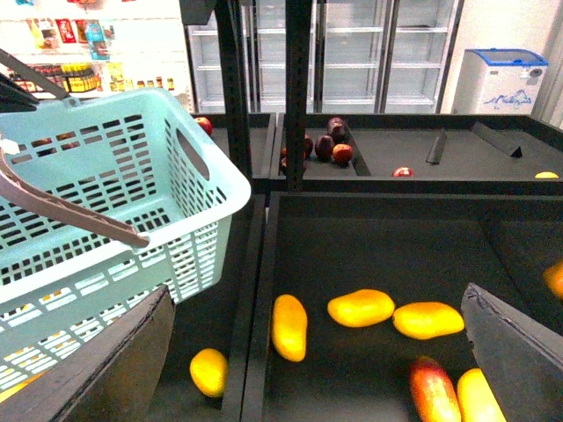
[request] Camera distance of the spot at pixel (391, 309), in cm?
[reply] Around 64.5 centimeters.
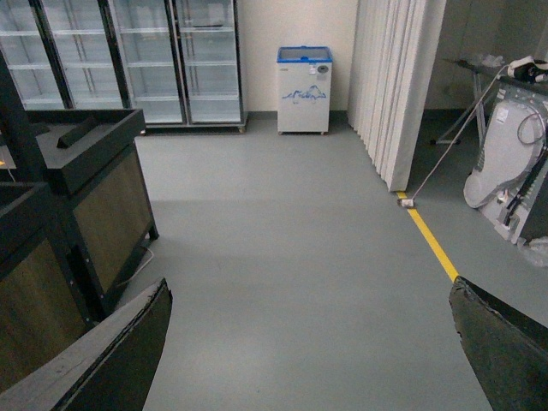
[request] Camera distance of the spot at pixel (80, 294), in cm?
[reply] Around 111.5 centimeters.
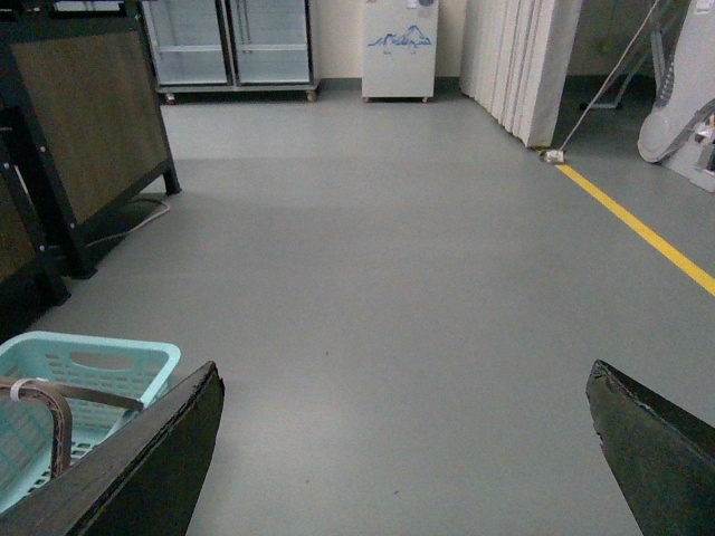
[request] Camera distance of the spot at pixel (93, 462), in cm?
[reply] Around 6.4 centimeters.
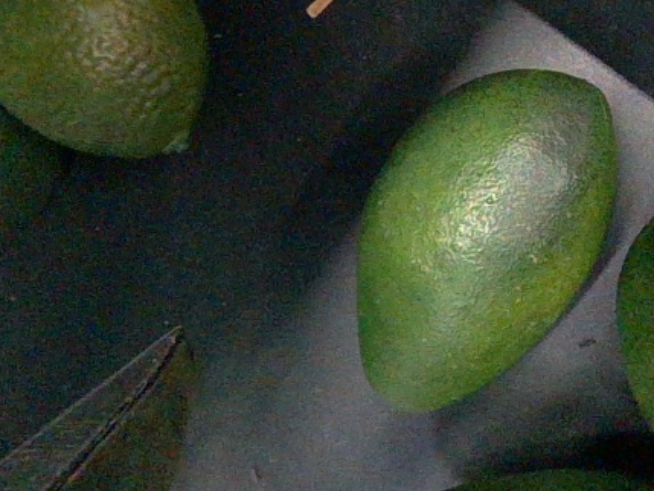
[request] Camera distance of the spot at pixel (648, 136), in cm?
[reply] Around 15.9 centimeters.
